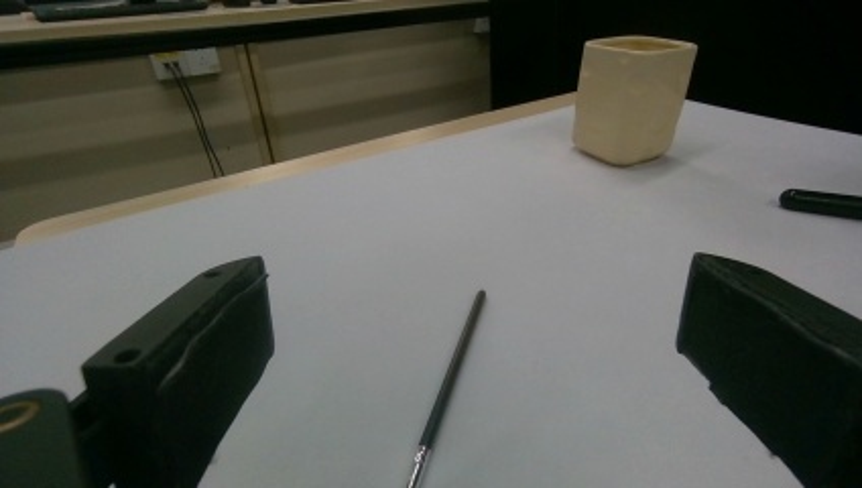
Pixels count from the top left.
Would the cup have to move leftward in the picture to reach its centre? yes
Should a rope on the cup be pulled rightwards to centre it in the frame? no
